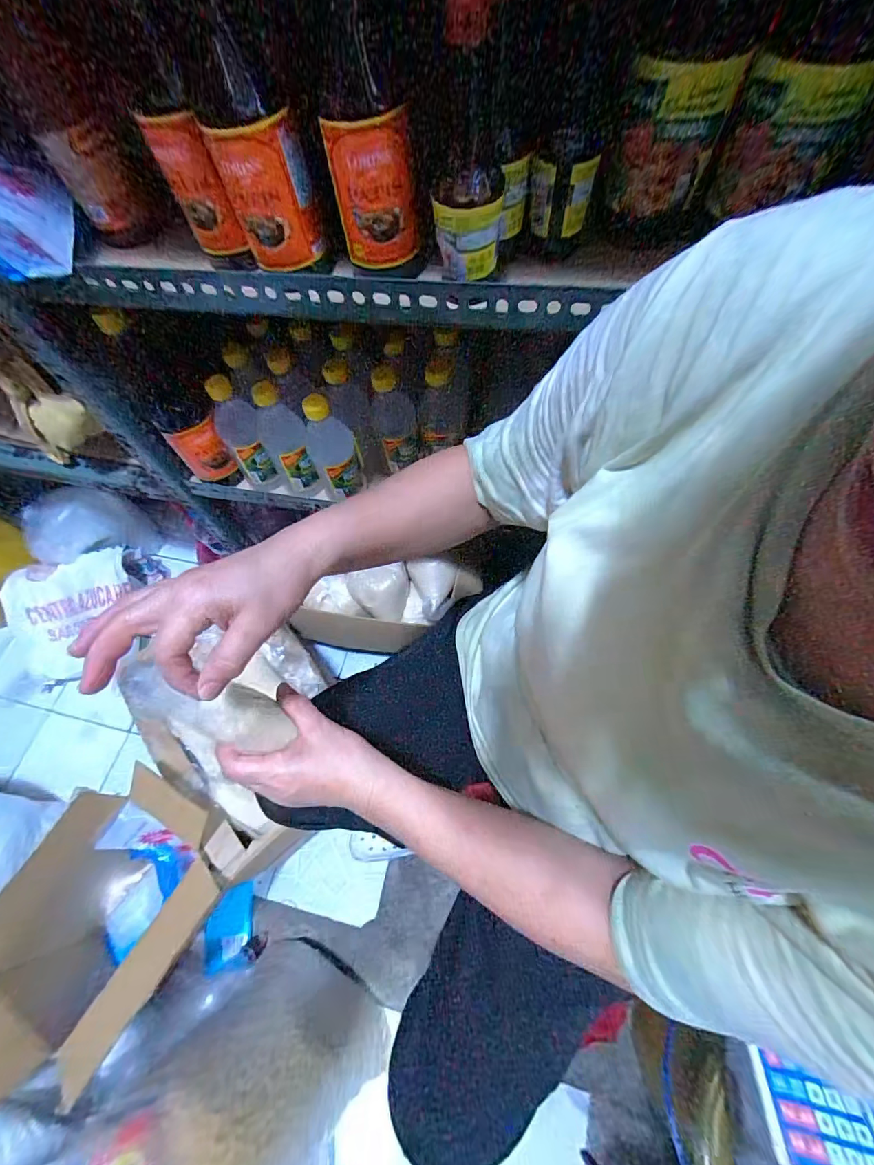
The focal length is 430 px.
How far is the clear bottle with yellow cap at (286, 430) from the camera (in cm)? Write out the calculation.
Endpoints: (267, 379), (300, 494)
Real size ≈ 16.6 cm
Size in the image = √((300 − 267)² + (494 − 379)²) = 120 px
Depth = focal length × real size ÷ size in the image = 430 × 16.6 ÷ 120 = 59.5 cm
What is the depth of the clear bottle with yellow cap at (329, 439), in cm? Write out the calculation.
Endpoints: (310, 394), (353, 495)
Real size ≈ 14.9 cm
Size in the image = √((353 − 310)² + (495 − 394)²) = 110 px
Depth = focal length × real size ÷ size in the image = 430 × 14.9 ÷ 110 = 58.2 cm
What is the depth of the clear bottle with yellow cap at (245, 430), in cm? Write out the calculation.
Endpoints: (217, 373), (259, 486)
Real size ≈ 16.8 cm
Size in the image = √((259 − 217)² + (486 − 373)²) = 121 px
Depth = focal length × real size ÷ size in the image = 430 × 16.8 ÷ 121 = 59.7 cm
